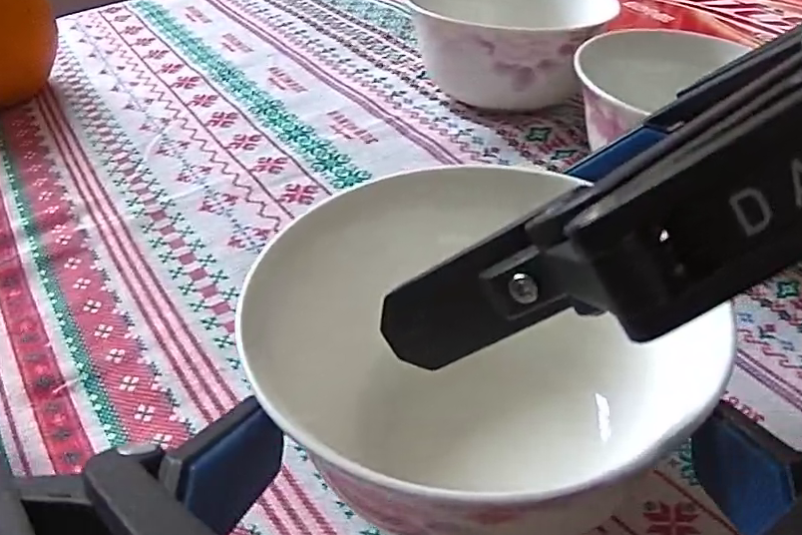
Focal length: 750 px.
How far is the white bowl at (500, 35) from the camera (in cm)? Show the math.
Actual size ≈ 8.3 cm
Edges: (416, 37), (589, 37)
Size in the image = 589 - 416 = 173 px
Distance = focal length × actual size / size in the image = 750 × 8.3 / 173 = 36.0 cm
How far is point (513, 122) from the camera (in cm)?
36.3
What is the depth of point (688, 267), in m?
0.095
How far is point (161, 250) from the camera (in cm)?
26.8
